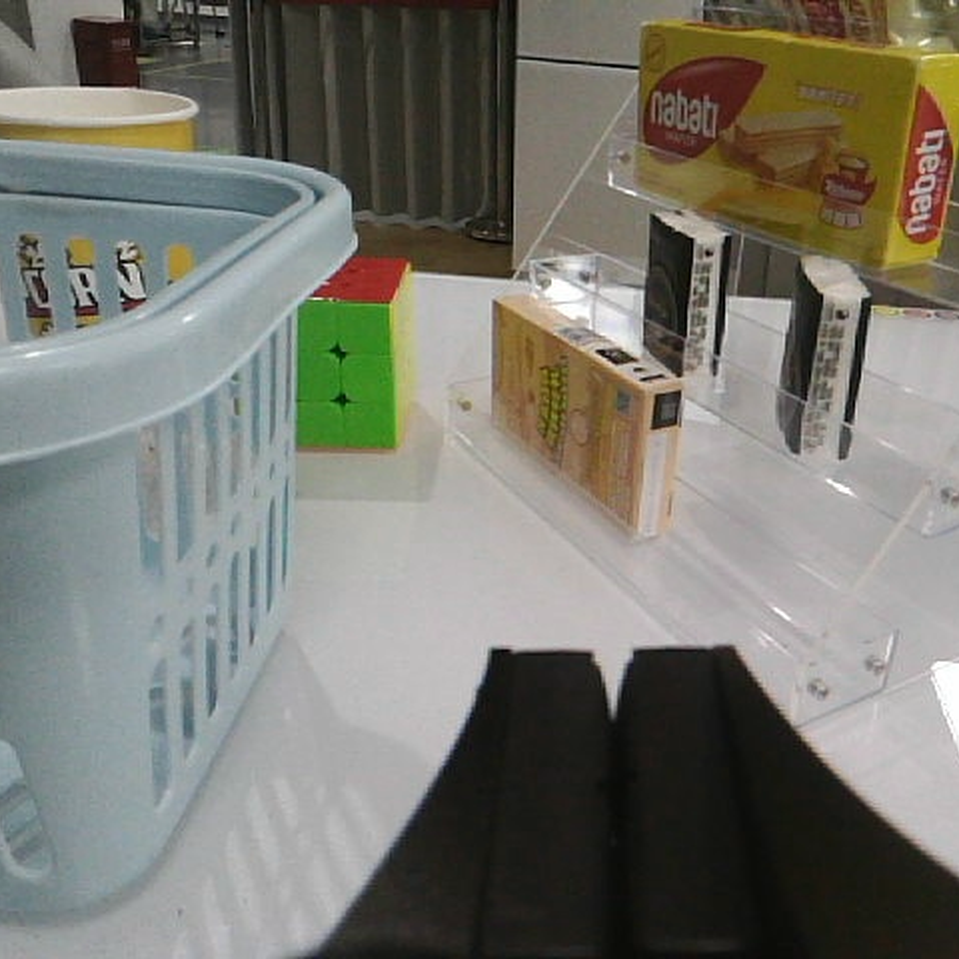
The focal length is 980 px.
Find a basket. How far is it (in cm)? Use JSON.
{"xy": [128, 438], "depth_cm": 22.0}
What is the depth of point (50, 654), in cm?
23.6
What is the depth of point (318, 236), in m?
0.30
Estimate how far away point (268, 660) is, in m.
0.40
